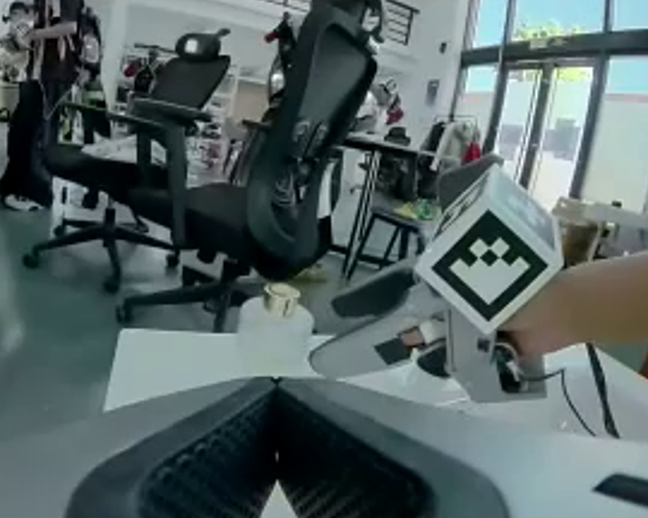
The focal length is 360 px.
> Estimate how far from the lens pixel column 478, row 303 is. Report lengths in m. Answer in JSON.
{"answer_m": 0.224}
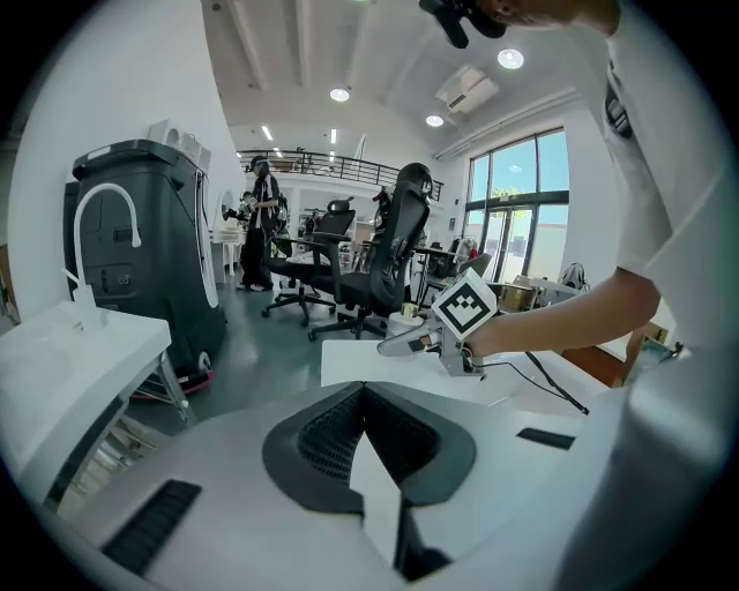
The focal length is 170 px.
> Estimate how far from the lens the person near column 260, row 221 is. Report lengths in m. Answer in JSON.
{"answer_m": 1.673}
